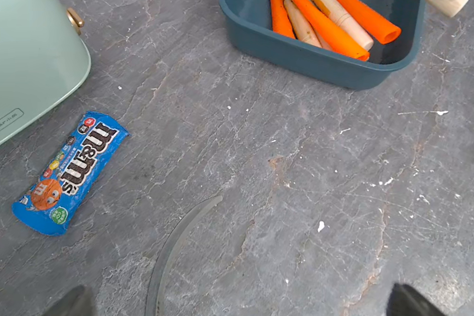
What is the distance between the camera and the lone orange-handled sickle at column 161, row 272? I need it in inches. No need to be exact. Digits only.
12

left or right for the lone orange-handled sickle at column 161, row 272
left

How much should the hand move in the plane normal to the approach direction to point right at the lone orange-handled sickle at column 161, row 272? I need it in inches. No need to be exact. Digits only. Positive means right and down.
(-3, 7)

